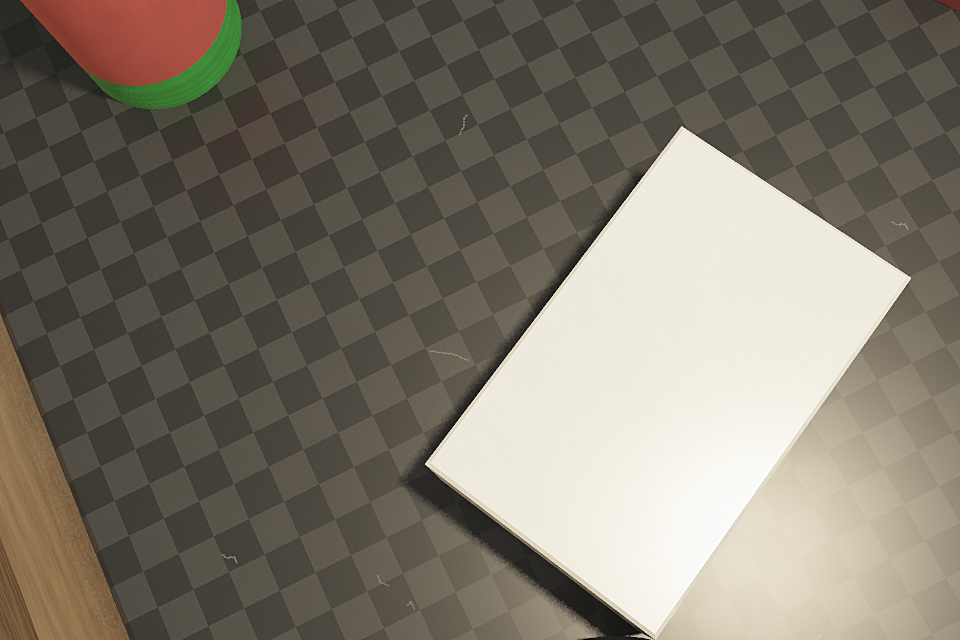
> Tell me how far into the scene the block at pixel (667,380) sits, measured from the camera. In centimetres, please.
24.7
> What is the true 3D distance from pixel (713,409) to the block at pixel (667,380)? In centimetres, please.
1.1
> Depth check: is pixel (713,409) in front of pixel (905,338) from the camera's point of view? True or false?
true
